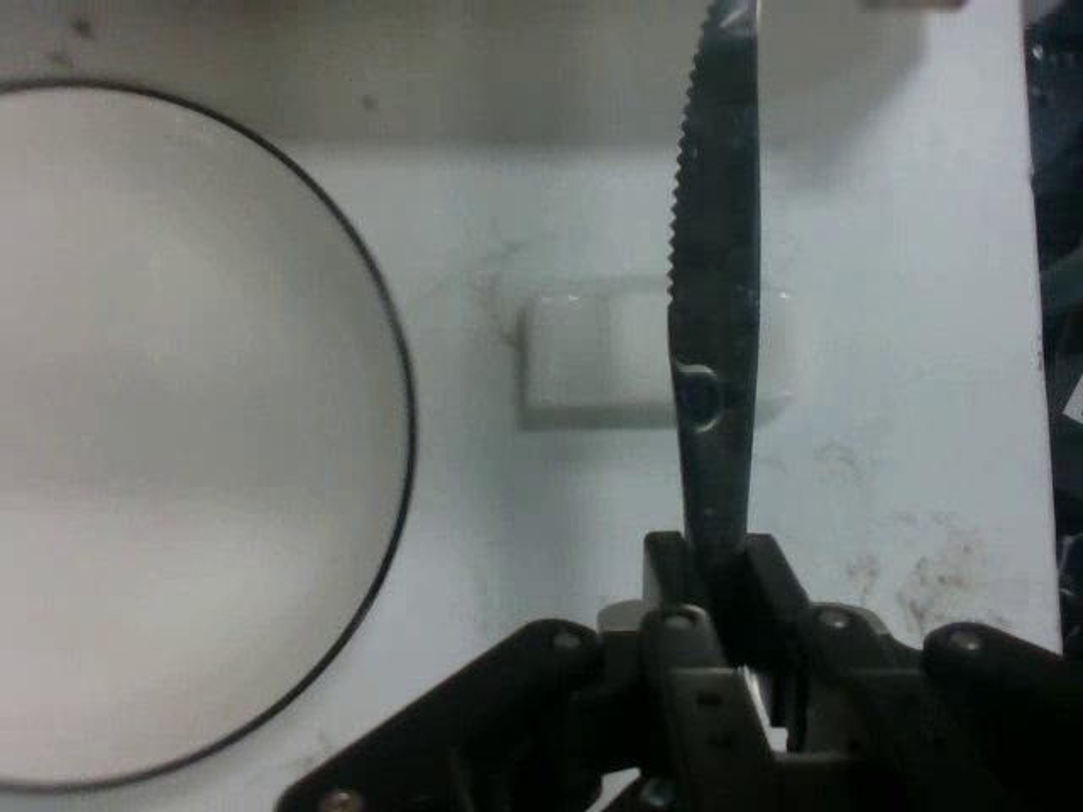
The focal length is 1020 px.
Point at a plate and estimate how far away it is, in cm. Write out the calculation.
Location: (171, 440)
Opposite edges: (207, 112), (207, 755)
Size in pixels = 755 - 112 = 643 px
Real size: about 16.1 cm
Distance = focal length * real size / size in pixels = 1020 * 16.1 / 643 = 25.5 cm
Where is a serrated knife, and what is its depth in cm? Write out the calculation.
Location: (720, 323)
Opposite edges: (670, 280), (760, 280)
Size in pixels = 760 - 670 = 90 px
Real size: about 1.4 cm
Distance = focal length * real size / size in pixels = 1020 * 1.4 / 90 = 15.9 cm
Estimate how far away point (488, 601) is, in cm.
27.1
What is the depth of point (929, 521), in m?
0.274
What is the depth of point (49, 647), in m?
0.268
